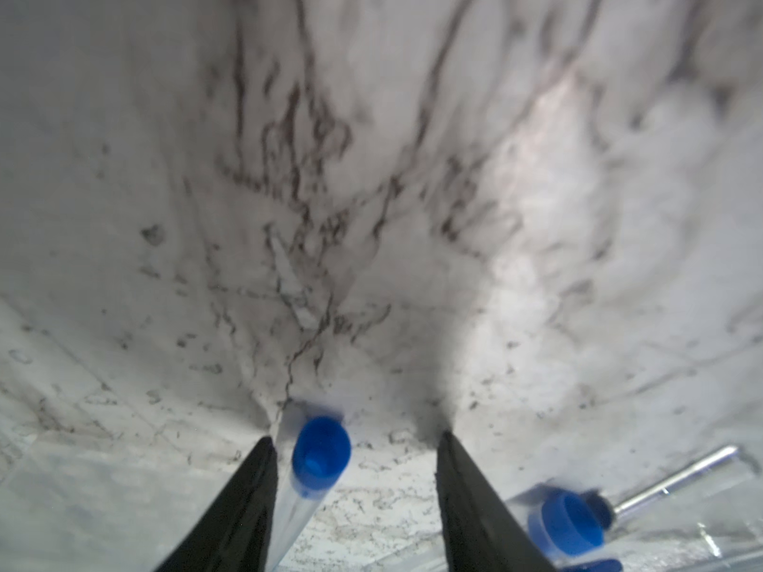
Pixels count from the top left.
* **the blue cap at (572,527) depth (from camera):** 4 inches
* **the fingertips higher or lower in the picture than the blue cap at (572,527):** Higher
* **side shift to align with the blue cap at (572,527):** Right 3 inches
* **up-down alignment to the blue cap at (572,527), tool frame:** Down 1 inch
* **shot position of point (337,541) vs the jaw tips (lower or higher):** Lower
